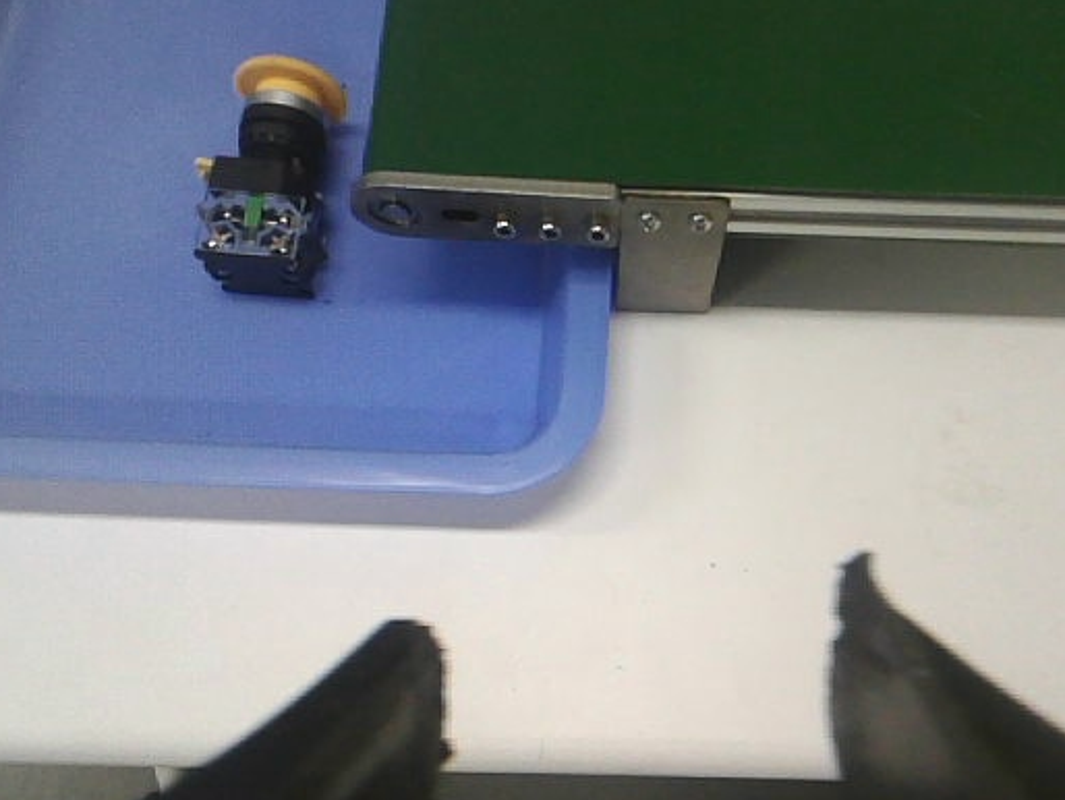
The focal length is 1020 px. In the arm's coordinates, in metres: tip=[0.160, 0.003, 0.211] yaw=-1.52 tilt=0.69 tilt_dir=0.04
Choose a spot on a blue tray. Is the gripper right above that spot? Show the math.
Blue tray: pixel (442, 365)
Spot straight below the gripper: (605, 776)
Offset right in the picture ≈ -0.060 m
Offset up in the picture ≈ 0.132 m
Picture right, in the arm's axes = (cos(yaw), sin(yaw)) = (cos(-1.52), sin(-1.52)) = (0.051, -0.999)
Picture up, in the arm's axes = (-sin(yaw), cos(yaw)) = (0.999, 0.051)
Move = offset right × picture right + offset up × picture up = -0.060 × (0.051, -0.999) + 0.132 × (0.999, 0.051) = (0.129, 0.067) m
Goal = tip + move = (0.160, 0.003) + (0.129, 0.067) = (0.289, 0.070) m
Distance to move = √(0.129² + 0.067²) = 0.145 m
Lined up (within 0.02 m)? 0.145 ≥ 0.02, so no
